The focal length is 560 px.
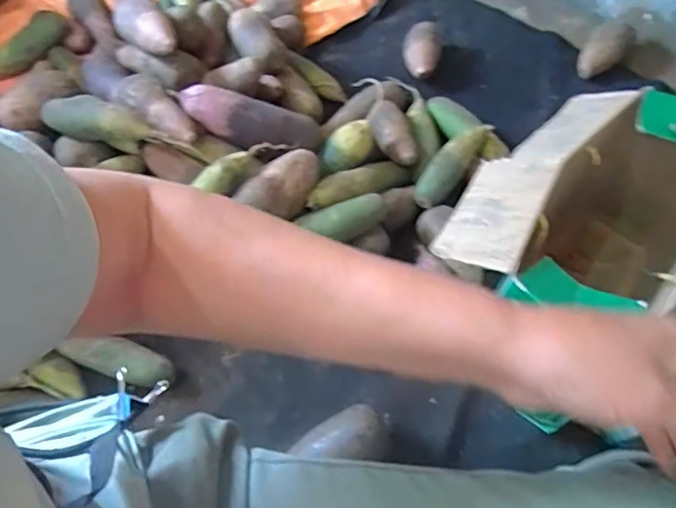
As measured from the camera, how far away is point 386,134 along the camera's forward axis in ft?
3.003

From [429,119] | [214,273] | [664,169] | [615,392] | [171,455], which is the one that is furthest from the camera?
[429,119]

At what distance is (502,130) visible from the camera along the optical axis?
102.7 centimetres

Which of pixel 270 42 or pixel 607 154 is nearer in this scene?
pixel 607 154

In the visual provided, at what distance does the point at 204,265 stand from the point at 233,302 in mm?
23

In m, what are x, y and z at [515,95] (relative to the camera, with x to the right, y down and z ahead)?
(0.331, -0.296, 1.051)

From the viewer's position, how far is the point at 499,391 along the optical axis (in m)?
0.275

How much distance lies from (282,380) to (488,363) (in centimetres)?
55.5

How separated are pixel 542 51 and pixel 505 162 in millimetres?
537

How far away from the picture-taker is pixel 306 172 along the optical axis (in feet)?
2.637

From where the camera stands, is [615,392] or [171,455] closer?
[615,392]

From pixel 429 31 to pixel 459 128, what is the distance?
25.1cm

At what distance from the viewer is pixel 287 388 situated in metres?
0.778

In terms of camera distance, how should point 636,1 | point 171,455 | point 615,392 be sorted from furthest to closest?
point 636,1, point 171,455, point 615,392

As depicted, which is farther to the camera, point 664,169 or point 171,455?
point 664,169

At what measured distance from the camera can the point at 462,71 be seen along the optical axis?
1.073 metres

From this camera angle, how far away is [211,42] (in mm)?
1022

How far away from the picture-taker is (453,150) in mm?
893

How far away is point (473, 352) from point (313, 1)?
111.0 centimetres

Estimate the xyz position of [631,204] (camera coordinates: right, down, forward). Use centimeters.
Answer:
(42.2, -7.1, 80.9)

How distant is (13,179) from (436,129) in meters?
0.835

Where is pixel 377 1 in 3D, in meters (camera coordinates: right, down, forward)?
(0.085, -0.534, 1.194)

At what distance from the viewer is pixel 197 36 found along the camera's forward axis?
0.992m
